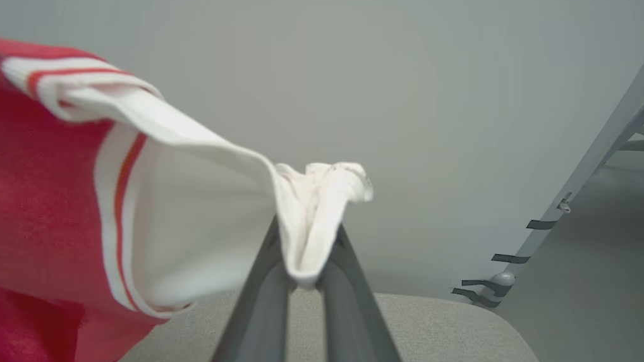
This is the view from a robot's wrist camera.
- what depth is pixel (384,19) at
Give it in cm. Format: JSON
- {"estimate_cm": 35.1}
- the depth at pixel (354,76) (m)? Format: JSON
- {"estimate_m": 0.401}
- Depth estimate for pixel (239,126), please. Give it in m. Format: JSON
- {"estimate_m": 0.447}
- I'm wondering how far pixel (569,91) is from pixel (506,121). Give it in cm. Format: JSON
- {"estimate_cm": 7.7}
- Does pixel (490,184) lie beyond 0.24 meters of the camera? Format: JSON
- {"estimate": true}
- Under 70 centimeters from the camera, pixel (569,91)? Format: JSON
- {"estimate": true}
